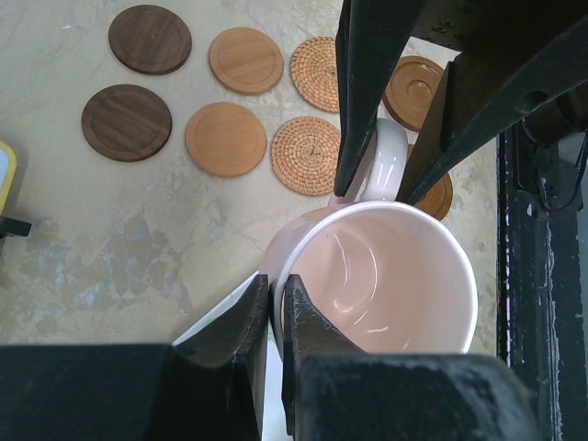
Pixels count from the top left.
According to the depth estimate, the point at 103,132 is 14.7 inches from the camera.
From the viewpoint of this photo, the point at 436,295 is 6.6 inches away.
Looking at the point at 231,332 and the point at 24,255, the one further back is the point at 24,255.
